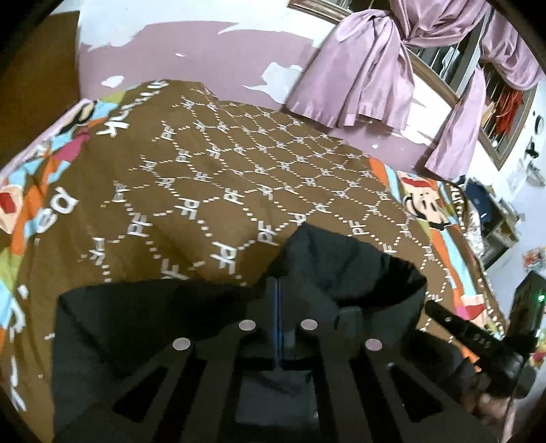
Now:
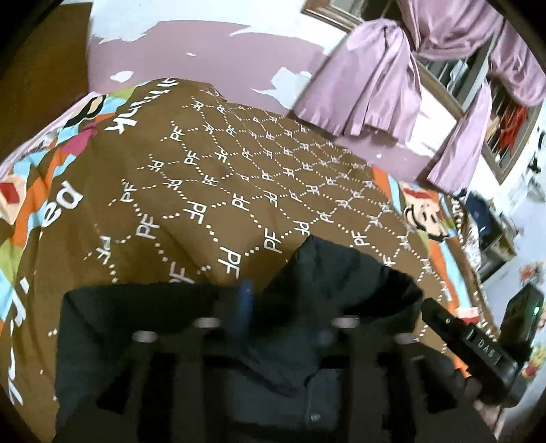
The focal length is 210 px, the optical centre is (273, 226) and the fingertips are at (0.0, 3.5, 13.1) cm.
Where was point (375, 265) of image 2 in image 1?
[375, 253]
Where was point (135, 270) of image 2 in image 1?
[128, 269]
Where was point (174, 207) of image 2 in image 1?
[166, 205]
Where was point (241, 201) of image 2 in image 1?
[234, 195]
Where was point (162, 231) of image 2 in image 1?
[154, 228]
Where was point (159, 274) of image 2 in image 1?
[151, 271]
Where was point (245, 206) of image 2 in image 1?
[238, 200]
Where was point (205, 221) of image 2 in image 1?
[197, 217]
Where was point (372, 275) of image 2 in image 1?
[373, 264]
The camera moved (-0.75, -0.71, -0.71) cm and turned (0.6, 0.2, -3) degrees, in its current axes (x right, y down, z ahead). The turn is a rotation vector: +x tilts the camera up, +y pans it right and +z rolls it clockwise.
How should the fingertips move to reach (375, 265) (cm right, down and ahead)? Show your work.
In image 1: (375, 253)
Lens distortion: too large to triangulate
Depth ≈ 21.7 cm
Right of the camera ≈ 11.6 cm
Down from the camera ≈ 4.5 cm
Offset = (right, down, depth) − fingertips = (11.6, 4.5, 21.7) − (0.0, 3.5, 13.1) = (11.6, 1.0, 8.6) cm
Is that point where the fingertips would close? no
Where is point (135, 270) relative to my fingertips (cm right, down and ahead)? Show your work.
In image 1: (128, 269)
Lens distortion: too large to triangulate
Depth ≈ 16.6 cm
Right of the camera ≈ -13.1 cm
Down from the camera ≈ 4.2 cm
Offset = (right, down, depth) − fingertips = (-13.1, 4.2, 16.6) − (0.0, 3.5, 13.1) = (-13.1, 0.7, 3.5) cm
Is that point where the fingertips would close? no
